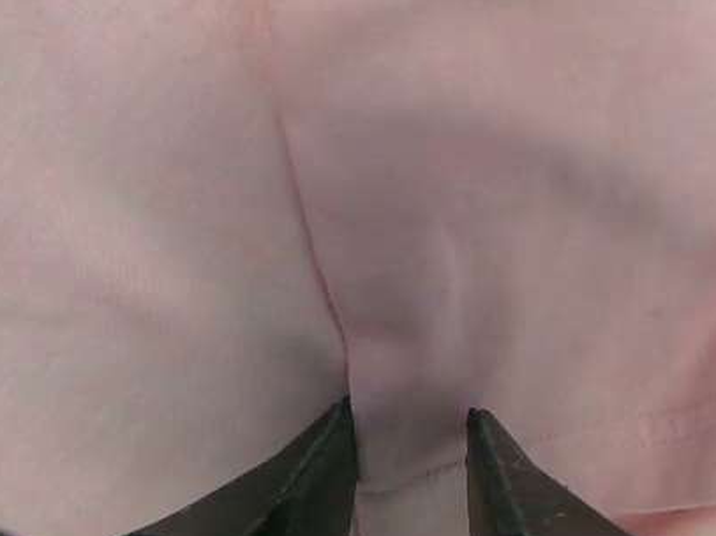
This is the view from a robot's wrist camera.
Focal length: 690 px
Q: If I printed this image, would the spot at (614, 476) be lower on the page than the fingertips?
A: Yes.
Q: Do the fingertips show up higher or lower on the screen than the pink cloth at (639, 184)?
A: Lower.
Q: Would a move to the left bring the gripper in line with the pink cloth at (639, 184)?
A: no
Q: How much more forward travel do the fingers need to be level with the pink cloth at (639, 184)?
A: Roughly 4.3 cm.
